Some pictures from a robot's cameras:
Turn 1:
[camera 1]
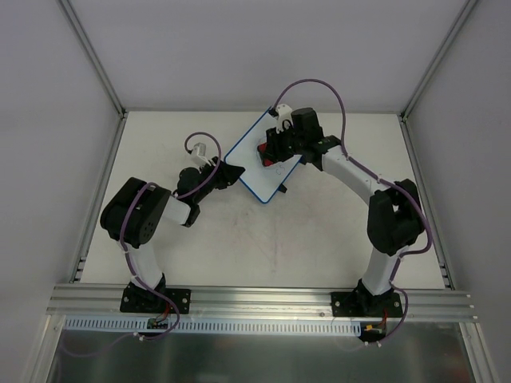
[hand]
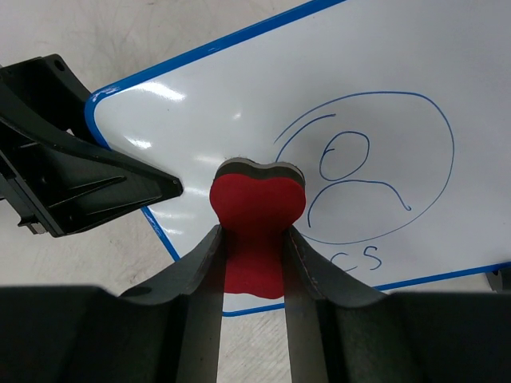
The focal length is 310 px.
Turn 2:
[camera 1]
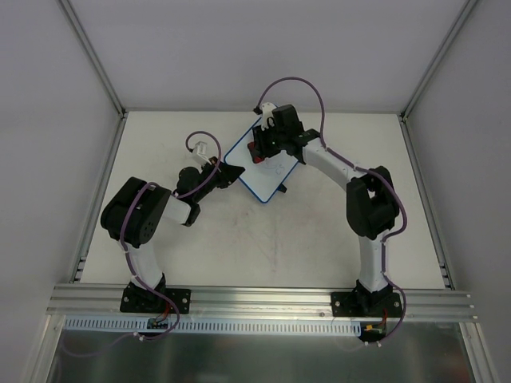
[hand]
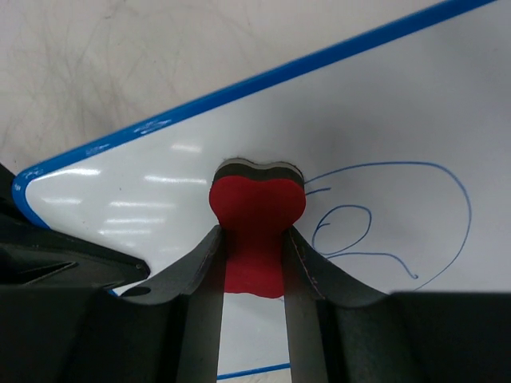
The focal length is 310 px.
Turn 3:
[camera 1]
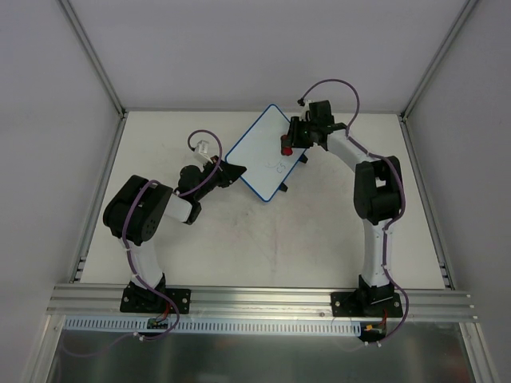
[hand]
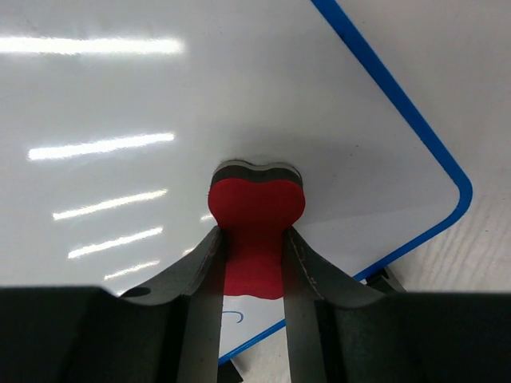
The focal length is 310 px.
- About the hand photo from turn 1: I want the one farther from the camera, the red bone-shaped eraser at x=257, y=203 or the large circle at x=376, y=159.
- The large circle.
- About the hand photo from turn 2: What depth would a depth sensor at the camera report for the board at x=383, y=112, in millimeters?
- Approximately 129 millimeters.
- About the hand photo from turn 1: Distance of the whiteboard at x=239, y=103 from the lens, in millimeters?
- Approximately 184 millimeters.
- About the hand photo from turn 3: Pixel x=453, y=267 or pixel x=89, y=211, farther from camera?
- Pixel x=453, y=267.
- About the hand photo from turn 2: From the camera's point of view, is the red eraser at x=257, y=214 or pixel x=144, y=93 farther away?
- Pixel x=144, y=93.
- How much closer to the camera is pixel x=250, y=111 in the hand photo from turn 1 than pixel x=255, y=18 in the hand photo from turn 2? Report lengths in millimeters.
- 99 millimeters.
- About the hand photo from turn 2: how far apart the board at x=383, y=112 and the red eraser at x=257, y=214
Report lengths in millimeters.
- Approximately 68 millimeters.
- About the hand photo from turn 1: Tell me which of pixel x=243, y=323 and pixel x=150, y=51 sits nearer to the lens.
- Pixel x=243, y=323.
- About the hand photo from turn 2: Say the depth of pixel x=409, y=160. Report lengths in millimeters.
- Approximately 142 millimeters.
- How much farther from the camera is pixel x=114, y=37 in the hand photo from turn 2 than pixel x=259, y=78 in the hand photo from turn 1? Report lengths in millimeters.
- 139 millimeters.
